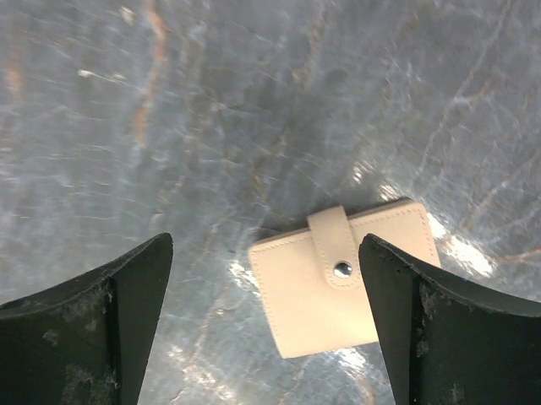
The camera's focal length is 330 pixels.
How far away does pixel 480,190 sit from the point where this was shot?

The depth is 188 millimeters.

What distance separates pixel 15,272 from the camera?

About 250 millimeters from the camera.

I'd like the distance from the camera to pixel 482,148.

Maybe 185 millimeters.

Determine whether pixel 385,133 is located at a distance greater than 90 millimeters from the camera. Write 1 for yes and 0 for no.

1

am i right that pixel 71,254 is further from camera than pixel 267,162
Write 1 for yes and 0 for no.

1

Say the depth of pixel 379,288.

Roughly 125 millimeters from the viewpoint.

